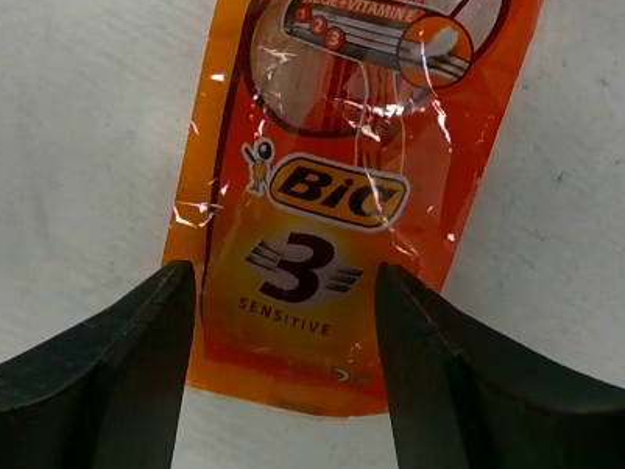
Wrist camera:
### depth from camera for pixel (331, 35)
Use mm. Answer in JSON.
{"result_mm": 132}

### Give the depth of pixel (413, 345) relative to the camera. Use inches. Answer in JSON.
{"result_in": 4}

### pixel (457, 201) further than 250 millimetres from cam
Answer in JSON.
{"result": false}

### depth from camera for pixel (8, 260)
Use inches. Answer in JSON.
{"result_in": 7}

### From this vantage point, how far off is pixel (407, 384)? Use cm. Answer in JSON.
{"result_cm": 11}

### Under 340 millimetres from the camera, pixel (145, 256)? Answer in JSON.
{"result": true}

